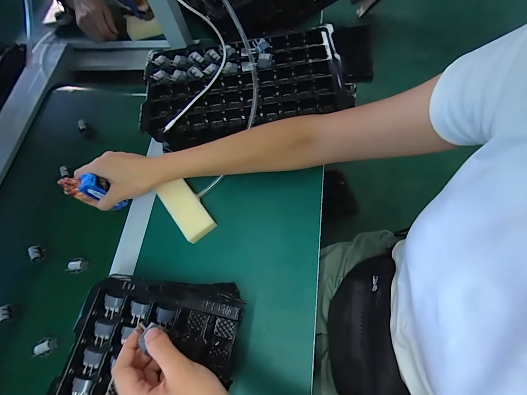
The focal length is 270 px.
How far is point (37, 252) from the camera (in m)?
0.458
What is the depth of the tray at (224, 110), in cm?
49.8
